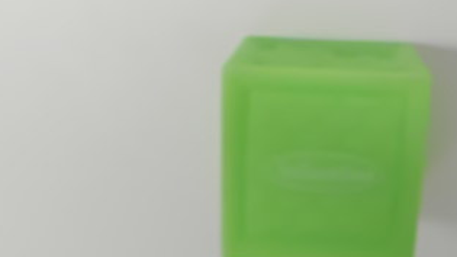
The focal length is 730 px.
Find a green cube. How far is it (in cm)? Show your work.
Location: (324, 118)
Edge pixels: (224, 147), (424, 154)
Size in the image = sqrt((424 - 224)**2 + (154 - 147)**2) = 200 px
Physical size ~ 5.3 cm
Distance from the camera = focal length * physical size / size in the image = 730 * 5.3 / 200 = 19.3 cm
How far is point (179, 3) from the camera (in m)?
0.230
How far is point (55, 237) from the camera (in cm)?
25.2
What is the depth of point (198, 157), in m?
0.244
